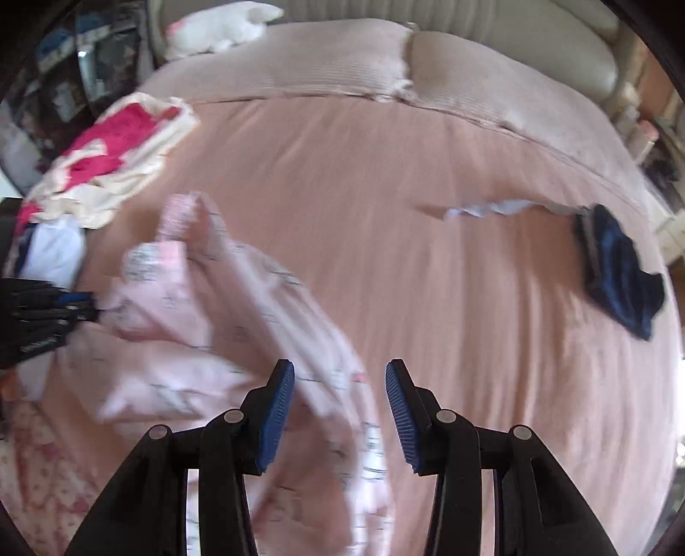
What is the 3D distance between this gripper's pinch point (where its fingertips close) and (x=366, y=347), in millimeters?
58

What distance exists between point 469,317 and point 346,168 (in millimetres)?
188

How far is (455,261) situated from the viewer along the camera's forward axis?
0.695ft

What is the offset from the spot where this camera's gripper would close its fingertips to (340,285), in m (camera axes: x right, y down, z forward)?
(-0.003, -0.045, 0.073)

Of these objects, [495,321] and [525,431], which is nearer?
[525,431]

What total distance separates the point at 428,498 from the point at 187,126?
532 millimetres

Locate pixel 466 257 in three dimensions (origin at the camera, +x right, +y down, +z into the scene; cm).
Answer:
(10.8, -3.4, 21.3)

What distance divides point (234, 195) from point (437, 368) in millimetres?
246

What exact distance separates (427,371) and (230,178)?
27.2cm

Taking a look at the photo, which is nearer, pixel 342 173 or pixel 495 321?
pixel 495 321

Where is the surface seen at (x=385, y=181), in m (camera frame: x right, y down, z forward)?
(0.044, -0.115, 0.246)

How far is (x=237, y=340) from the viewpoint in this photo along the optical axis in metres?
0.17

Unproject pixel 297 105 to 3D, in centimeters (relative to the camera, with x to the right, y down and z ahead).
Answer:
(-6.8, -28.9, 32.0)

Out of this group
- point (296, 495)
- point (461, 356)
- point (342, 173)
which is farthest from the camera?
point (342, 173)

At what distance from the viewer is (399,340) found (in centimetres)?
18.7

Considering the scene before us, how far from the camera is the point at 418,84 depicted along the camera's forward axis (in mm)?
319

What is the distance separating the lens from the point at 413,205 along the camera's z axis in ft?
0.77

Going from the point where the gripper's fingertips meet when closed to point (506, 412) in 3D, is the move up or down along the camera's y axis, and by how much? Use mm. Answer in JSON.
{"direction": "down", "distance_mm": 53}

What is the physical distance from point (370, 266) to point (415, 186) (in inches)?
4.22

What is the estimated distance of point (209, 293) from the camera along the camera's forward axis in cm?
18.2

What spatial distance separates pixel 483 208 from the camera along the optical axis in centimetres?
23.7

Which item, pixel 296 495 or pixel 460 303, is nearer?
pixel 296 495

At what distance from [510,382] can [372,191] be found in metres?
0.21

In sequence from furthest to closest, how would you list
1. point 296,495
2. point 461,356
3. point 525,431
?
point 461,356, point 296,495, point 525,431

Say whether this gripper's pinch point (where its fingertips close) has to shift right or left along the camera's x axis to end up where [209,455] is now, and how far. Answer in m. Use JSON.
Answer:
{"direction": "left", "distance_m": 0.036}

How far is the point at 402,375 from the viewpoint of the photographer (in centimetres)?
9.6

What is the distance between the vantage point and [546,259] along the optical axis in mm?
213
